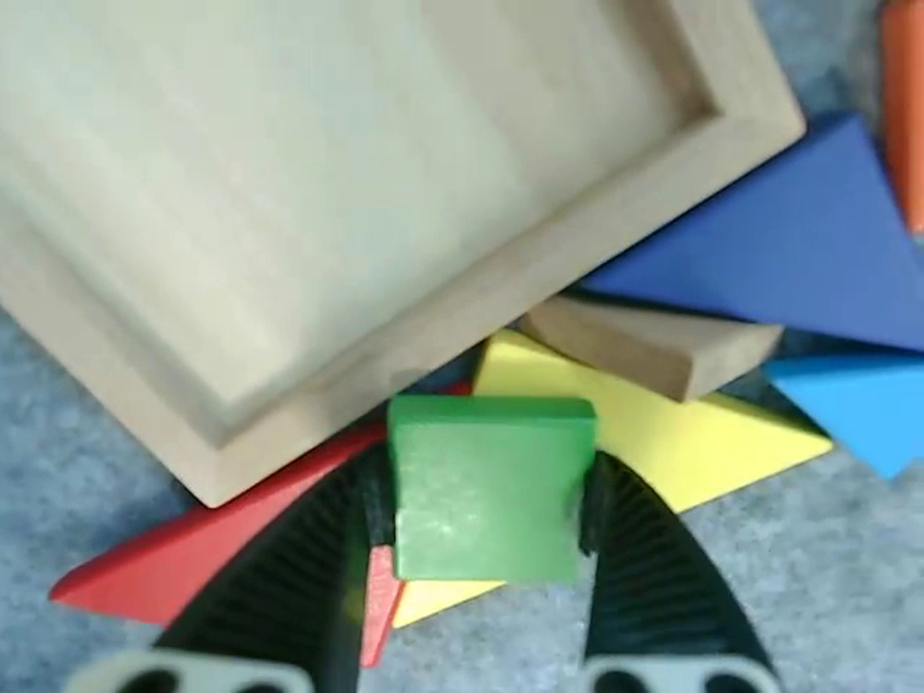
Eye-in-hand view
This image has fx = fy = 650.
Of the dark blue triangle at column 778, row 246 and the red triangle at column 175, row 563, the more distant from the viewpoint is the red triangle.
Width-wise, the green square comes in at 0.03m.
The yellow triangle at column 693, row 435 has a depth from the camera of 0.12m.
